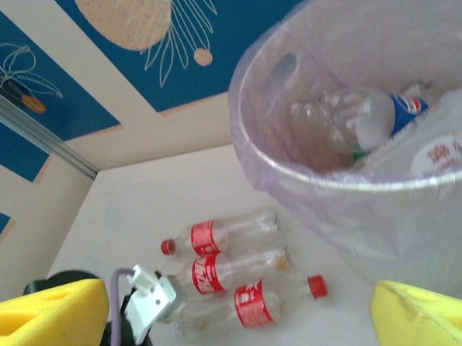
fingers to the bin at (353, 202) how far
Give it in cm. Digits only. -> 12.2
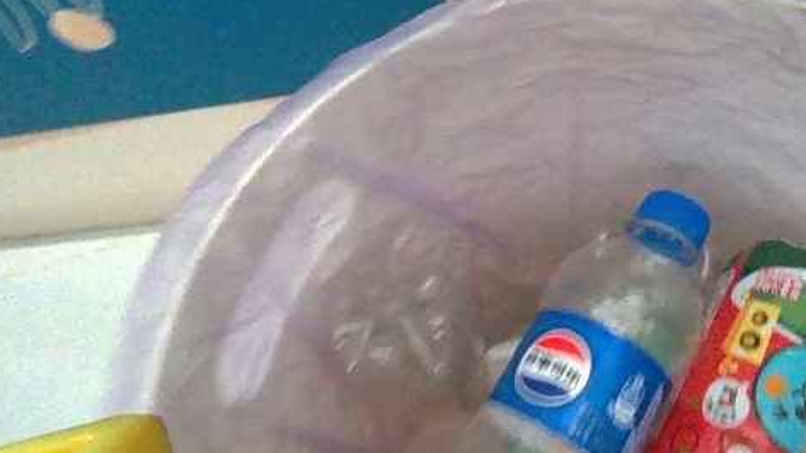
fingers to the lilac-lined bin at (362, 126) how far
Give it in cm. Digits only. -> 16.6
